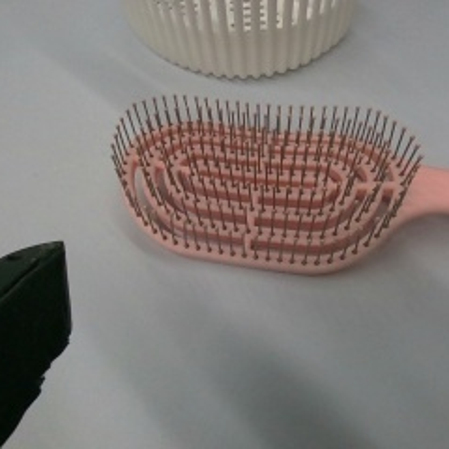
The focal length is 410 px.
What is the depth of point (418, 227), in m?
0.169
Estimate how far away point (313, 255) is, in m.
0.161
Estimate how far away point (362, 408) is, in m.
0.136
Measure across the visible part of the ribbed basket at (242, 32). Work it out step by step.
Actual size ≈ 11.5 cm
Opposite edges: (141, 39), (343, 39)
Size in the image = 343 - 141 = 202 px
